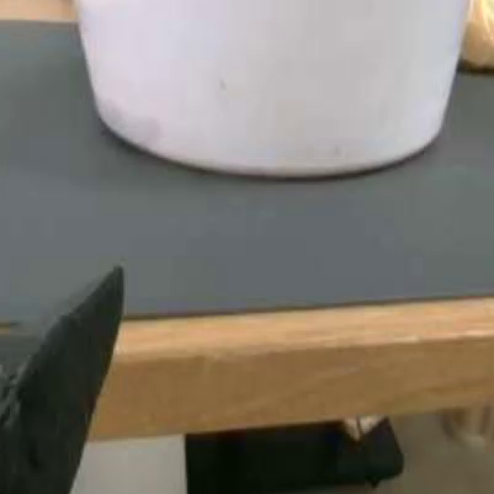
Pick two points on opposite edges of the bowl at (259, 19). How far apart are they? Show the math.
Physical size ≈ 18.8 cm
Opposite edges: (78, 19), (468, 19)
Apparent size = 468 - 78 = 390 px
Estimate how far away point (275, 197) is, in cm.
27.6
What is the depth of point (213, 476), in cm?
120.4
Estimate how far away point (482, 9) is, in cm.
45.9
